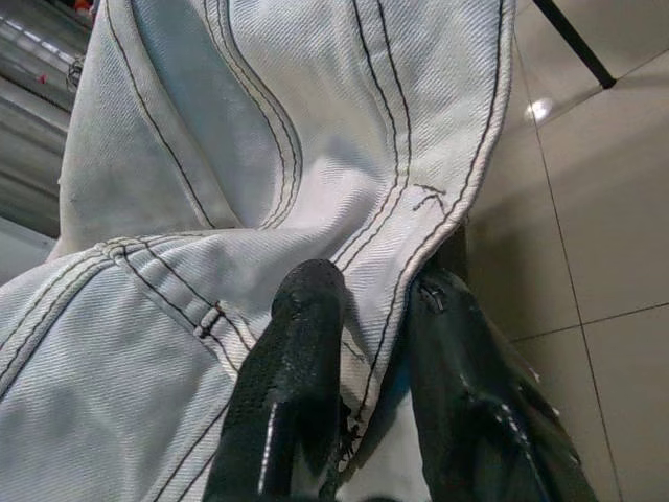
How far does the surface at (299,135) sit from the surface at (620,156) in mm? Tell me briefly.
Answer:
The estimated distance from the surface at (299,135) to the surface at (620,156) is 939 millimeters.
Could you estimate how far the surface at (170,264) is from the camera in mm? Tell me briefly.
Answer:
The camera is separated from the surface at (170,264) by 103 millimeters.
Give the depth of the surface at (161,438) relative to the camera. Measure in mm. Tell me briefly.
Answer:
The depth of the surface at (161,438) is 95 millimeters.
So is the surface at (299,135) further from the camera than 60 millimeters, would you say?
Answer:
Yep.
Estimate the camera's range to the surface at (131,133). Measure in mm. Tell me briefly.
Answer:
In camera coordinates, the surface at (131,133) has a depth of 128 millimeters.
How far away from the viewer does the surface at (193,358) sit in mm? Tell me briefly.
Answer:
The camera is separated from the surface at (193,358) by 102 millimeters.
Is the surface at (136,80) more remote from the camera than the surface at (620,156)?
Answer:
Nope.
